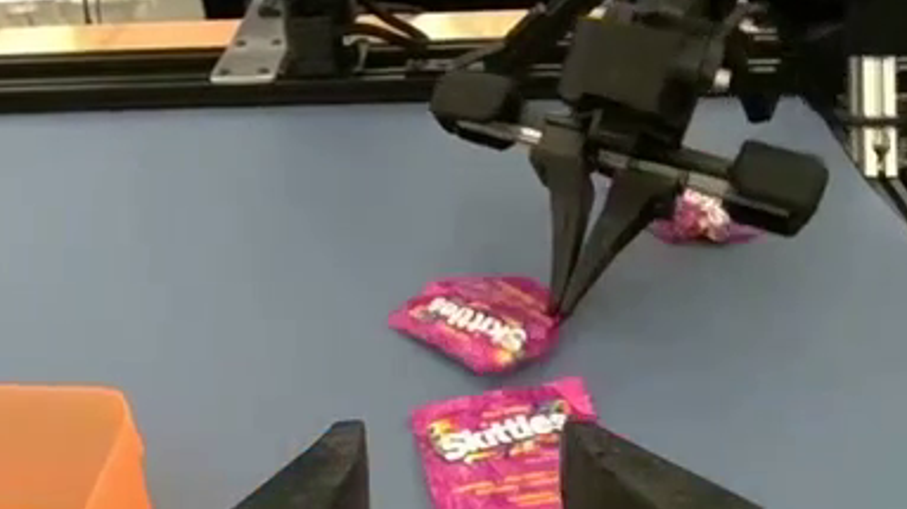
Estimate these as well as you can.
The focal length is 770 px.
The width of the packet is 8.1 centimetres.
Seen from the camera, the packet lies at a depth of 38.7 centimetres.
